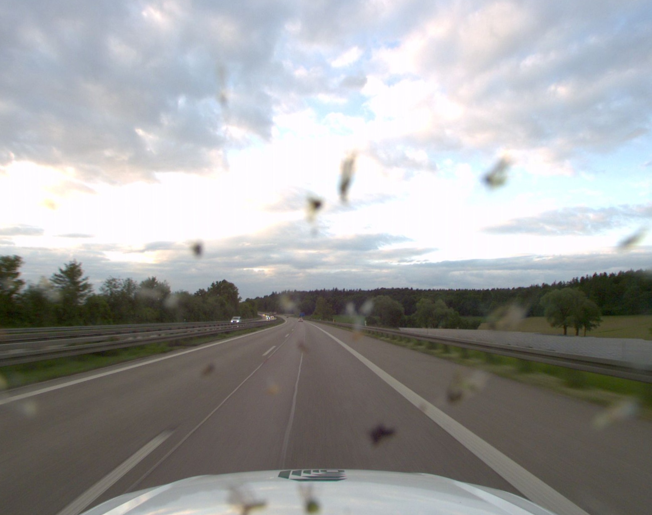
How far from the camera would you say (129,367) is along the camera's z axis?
12.2 m

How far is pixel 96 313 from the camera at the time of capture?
50258 mm

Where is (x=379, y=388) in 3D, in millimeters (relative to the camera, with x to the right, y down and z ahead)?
(1129, 2746, 8414)

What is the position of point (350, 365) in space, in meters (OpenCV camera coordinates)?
(0.76, 3.35, 12.46)

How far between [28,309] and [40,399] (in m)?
38.3

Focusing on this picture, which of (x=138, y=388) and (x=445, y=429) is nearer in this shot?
(x=445, y=429)

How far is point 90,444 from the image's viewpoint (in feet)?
14.8

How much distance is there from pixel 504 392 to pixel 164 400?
6.47 m

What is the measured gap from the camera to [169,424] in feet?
17.8

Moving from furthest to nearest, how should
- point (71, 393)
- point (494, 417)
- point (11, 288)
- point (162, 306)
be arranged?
point (162, 306)
point (11, 288)
point (71, 393)
point (494, 417)

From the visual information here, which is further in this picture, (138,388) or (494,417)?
(138,388)

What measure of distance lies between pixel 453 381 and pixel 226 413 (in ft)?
17.8

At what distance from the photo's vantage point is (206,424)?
5.41 m

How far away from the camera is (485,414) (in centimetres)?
593

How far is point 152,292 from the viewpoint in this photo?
7475 cm

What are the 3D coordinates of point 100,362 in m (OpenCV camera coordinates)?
(-7.69, 3.50, 13.10)

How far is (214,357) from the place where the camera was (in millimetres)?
15237

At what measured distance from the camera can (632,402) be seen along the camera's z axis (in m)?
6.62

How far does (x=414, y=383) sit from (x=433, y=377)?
3.85 ft

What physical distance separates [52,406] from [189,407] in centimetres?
242

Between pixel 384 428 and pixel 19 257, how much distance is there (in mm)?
43643

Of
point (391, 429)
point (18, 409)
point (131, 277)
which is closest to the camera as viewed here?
point (391, 429)

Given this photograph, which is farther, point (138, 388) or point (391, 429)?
point (138, 388)
